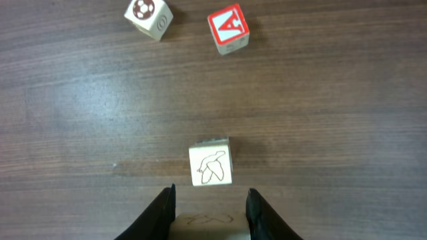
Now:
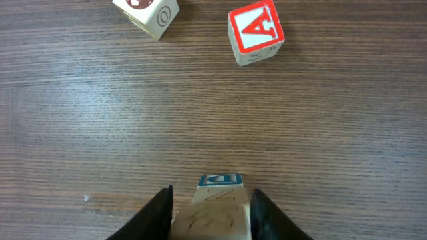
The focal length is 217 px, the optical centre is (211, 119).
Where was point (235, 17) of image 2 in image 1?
[213, 18]
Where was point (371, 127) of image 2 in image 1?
[325, 93]
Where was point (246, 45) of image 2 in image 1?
[222, 39]
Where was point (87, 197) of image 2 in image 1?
[114, 165]
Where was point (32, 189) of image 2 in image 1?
[73, 162]
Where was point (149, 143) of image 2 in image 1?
[158, 120]
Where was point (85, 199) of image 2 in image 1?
[113, 166]
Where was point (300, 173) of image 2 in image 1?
[274, 133]
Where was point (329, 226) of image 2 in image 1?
[298, 171]
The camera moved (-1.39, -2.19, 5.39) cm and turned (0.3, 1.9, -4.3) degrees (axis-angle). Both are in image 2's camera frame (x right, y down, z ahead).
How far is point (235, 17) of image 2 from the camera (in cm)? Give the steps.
Match in image 1: (213, 18)
Lens distortion: small
Without the rotation = (213, 18) rotated by (-0.3, -1.9, 4.3) degrees = (213, 20)
Shift in x = 213 - 235 = -22 px
Pixels from centre = 213 - 211 = 2 px
Depth = (focal length · move right - pixels from centre · move ahead) / shift = (217 · (-1.39) - 2 · 5.39) / (-22) = (-301.63 - 10.78) / (-22) = -312.41 / (-22) = 14.2 cm
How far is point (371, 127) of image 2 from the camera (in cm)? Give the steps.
Match in image 1: (325, 93)
Lens distortion: small
Without the rotation = (325, 93) rotated by (-0.3, -1.9, 4.3) degrees = (317, 103)
Shift in x = 317 - 371 = -54 px
Pixels from centre = 317 - 211 = 106 px
Depth = (focal length · move right - pixels from centre · move ahead) / shift = (217 · (-1.39) - 106 · 5.39) / (-54) = (-301.63 - 571.34) / (-54) = -872.97 / (-54) = 16.2 cm
